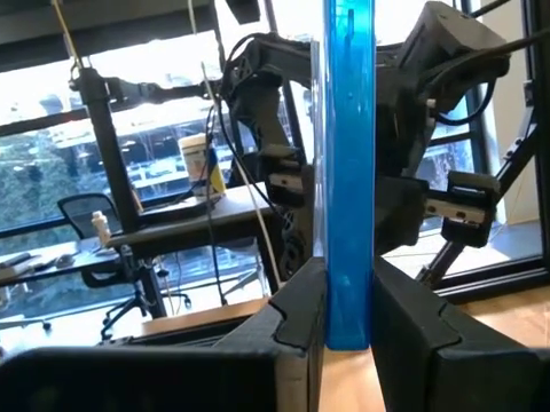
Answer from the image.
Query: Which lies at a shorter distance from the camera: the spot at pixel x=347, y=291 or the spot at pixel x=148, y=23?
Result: That would be the spot at pixel x=347, y=291.
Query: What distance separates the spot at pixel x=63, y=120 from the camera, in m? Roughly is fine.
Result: 3.1 m.
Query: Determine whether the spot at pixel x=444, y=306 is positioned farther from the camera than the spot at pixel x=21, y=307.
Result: No
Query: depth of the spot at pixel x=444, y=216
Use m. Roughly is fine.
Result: I'd estimate 0.3 m.
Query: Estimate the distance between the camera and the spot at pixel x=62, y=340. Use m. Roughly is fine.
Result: Around 3.0 m.
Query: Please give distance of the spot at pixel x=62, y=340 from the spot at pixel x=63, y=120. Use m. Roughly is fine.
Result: Looks like 1.7 m.
